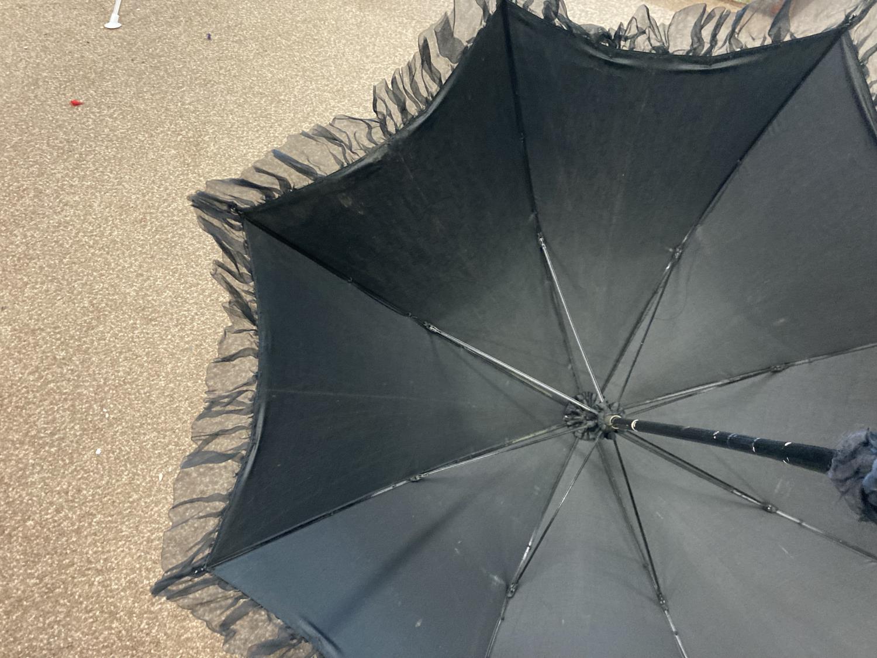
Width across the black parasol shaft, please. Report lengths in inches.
0.5
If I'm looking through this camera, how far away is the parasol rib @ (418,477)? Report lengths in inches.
30.8
